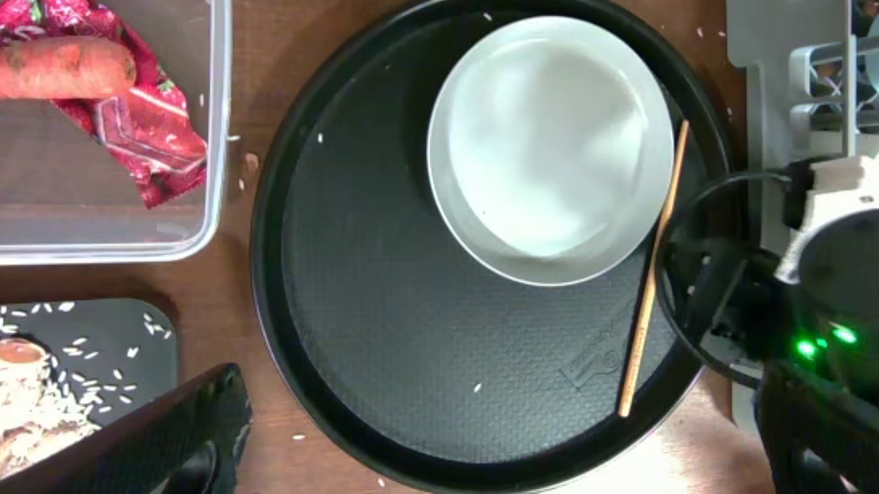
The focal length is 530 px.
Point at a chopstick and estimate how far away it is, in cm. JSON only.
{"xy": [684, 133], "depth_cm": 41.4}
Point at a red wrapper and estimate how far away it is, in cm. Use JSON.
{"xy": [138, 121], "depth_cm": 29.2}
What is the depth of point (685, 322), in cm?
31.4
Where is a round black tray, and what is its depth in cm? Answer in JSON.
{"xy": [450, 365], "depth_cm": 37.0}
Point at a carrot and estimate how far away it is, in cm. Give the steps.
Location: (73, 66)
Edge pixels: (61, 38), (62, 97)
Size in the image = √((62 - 61)² + (97 - 38)²) = 59 px
Real size ≈ 3.0 cm
Distance = focal length × real size / size in the image = 530 × 3.0 / 59 = 26.9 cm
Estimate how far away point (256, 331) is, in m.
0.330
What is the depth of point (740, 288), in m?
0.285
